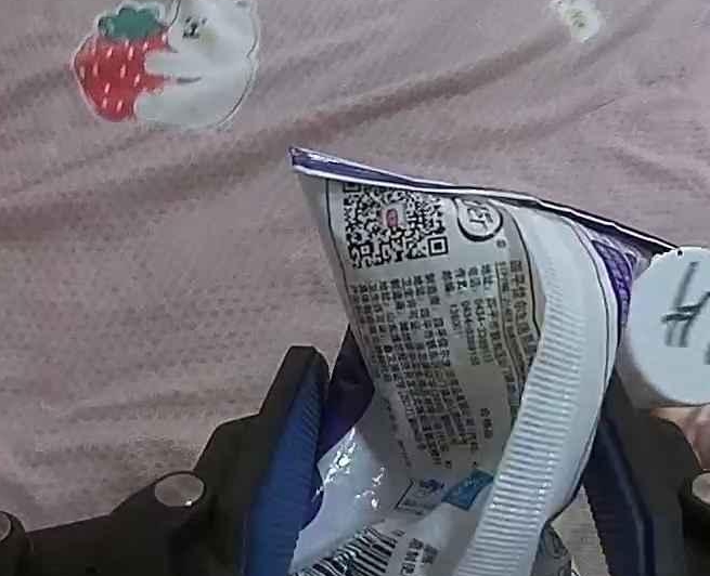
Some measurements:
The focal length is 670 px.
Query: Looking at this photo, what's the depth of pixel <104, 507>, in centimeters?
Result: Close to 23.2 cm.
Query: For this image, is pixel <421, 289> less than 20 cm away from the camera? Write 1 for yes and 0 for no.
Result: 1
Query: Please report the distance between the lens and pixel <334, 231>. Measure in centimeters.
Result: Depth: 10.2 cm.
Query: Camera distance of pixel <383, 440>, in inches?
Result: I'd estimate 4.3 in.
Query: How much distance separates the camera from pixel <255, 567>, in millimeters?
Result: Approximately 77 mm.
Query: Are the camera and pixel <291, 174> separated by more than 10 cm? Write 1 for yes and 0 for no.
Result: 1
